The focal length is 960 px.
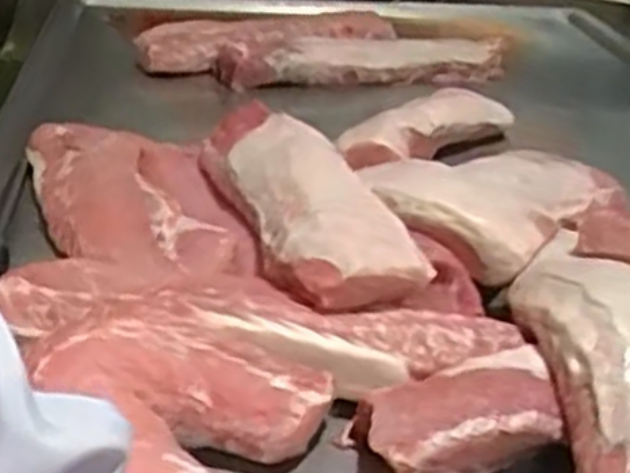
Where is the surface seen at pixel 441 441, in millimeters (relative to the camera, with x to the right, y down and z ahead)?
(96, 156, 739)

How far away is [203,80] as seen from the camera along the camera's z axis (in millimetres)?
1554

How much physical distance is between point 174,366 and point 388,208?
304mm

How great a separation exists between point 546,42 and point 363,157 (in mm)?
1124

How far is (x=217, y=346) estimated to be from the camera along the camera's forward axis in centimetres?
77.5

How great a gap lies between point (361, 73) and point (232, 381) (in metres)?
0.92

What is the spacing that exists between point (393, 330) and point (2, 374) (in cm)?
55.6

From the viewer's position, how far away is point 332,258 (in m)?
0.83

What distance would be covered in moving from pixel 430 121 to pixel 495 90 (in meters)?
0.37

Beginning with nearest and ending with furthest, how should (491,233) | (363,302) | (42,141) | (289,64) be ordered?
(363,302), (491,233), (42,141), (289,64)

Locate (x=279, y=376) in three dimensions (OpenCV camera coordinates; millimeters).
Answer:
(-28, 111, 772)

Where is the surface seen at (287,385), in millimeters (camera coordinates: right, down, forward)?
(-21, 118, 766)

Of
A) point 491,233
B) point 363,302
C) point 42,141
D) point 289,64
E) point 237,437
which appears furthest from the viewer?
point 289,64

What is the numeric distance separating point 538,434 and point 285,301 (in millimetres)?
237

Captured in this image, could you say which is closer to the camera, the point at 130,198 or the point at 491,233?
the point at 491,233

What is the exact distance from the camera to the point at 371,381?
817 millimetres

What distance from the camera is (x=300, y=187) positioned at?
0.95 meters

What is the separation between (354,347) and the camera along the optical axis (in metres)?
0.82

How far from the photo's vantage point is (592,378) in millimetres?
740

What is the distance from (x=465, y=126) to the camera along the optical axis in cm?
140.0

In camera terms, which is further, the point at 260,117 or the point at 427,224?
the point at 260,117

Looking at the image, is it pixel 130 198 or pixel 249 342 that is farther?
pixel 130 198

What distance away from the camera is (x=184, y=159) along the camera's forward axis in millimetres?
1169
